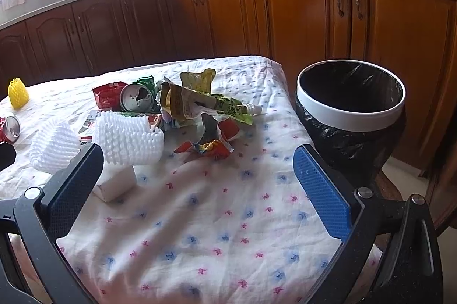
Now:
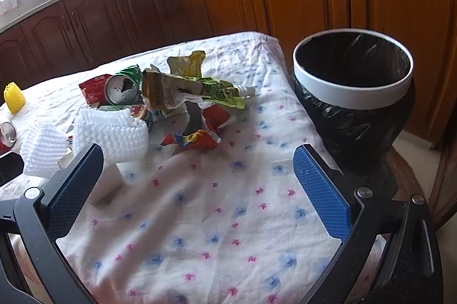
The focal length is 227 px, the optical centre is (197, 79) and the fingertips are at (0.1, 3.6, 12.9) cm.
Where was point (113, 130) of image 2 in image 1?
[135, 134]
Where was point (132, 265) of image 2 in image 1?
[146, 261]
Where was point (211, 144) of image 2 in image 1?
[224, 153]
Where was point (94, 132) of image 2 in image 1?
[116, 134]
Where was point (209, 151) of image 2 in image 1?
[221, 160]
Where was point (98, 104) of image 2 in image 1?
[110, 109]
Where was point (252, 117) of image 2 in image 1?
[259, 133]
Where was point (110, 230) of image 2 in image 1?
[122, 228]
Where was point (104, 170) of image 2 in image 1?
[117, 172]
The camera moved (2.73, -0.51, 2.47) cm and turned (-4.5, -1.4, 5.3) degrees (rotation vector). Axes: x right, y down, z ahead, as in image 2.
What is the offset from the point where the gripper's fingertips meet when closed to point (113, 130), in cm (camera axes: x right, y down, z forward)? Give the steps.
Match in image 1: (135, 134)
Lens distortion: too large to triangulate
Depth by eye ~ 21.2 cm
Right of the camera ~ -8.4 cm
Down from the camera ~ 5.2 cm
From the fingertips = (right, down, depth) - fingertips = (-8.4, 5.2, 21.2) - (0.1, 3.6, 12.9) = (-8.5, 1.6, 8.3) cm
Is that point where the fingertips would close? no
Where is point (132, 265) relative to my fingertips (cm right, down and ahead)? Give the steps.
Match in image 1: (146, 261)
Lens distortion: too large to triangulate
Depth by eye ~ 13.4 cm
Right of the camera ~ -5.4 cm
Down from the camera ~ 15.5 cm
From the fingertips = (right, down, depth) - fingertips = (-5.4, 15.5, 13.4) - (0.1, 3.6, 12.9) = (-5.5, 11.9, 0.5) cm
Is that point where the fingertips would close? no
